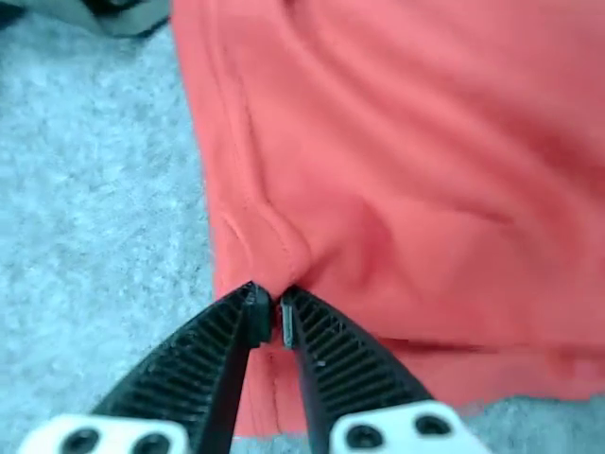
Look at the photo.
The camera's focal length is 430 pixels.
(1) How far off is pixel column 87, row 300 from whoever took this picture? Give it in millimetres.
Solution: 156 millimetres.
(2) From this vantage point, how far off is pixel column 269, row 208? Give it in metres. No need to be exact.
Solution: 0.14 metres.
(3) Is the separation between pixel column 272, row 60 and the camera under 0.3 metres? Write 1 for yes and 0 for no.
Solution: 1
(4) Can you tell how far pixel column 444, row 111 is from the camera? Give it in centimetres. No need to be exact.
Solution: 14 centimetres.
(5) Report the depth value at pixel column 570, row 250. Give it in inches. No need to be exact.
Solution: 5 inches.
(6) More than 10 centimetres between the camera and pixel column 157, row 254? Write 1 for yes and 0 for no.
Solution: 1
